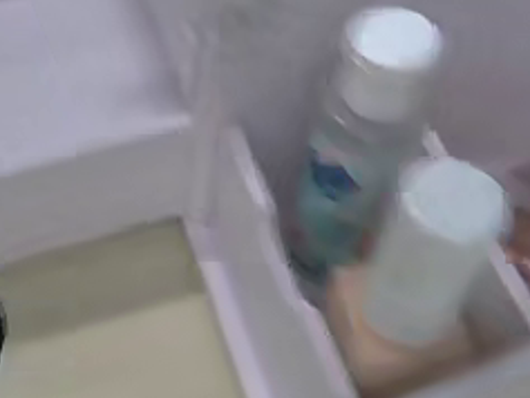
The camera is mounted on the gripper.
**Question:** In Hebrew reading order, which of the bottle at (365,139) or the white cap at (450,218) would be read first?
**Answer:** the white cap

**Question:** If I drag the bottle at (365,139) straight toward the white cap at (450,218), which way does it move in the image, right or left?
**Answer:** right

